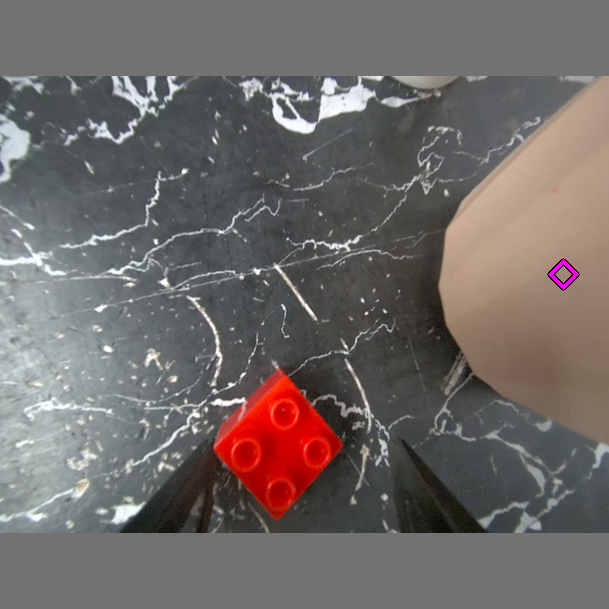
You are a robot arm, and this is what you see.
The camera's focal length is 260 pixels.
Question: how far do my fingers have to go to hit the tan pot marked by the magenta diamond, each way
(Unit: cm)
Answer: right by 6.5, then up by 6.6, then back by 0.1

